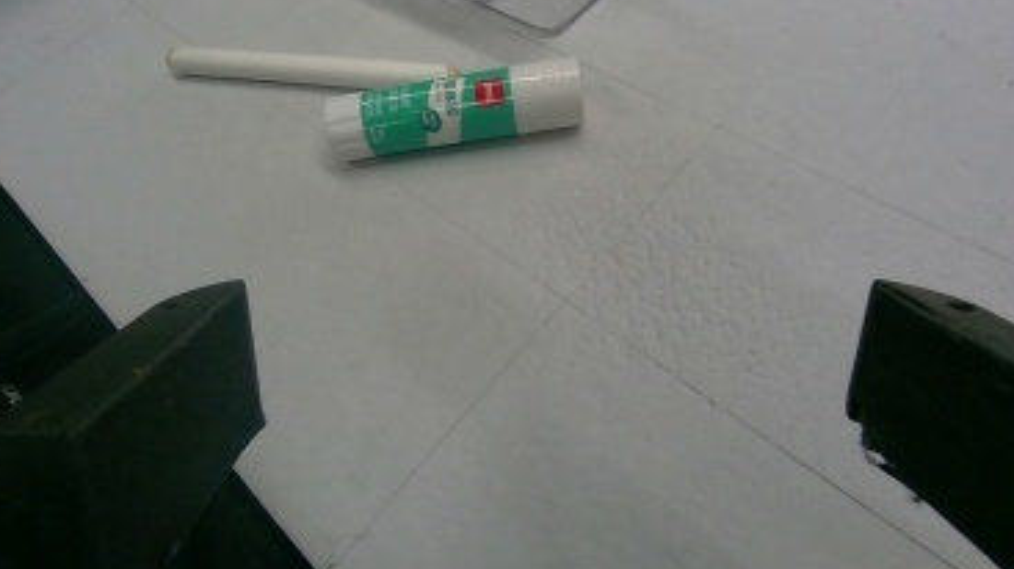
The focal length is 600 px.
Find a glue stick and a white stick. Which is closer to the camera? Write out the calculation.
Glue stick: at (515, 100), depth ≈ 21.7 cm
White stick: at (288, 67), depth ≈ 26.6 cm
Comparison: 21.7 < 26.6
Closer: glue stick
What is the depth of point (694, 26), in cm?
25.3
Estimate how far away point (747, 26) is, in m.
0.248
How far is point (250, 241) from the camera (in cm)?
23.0
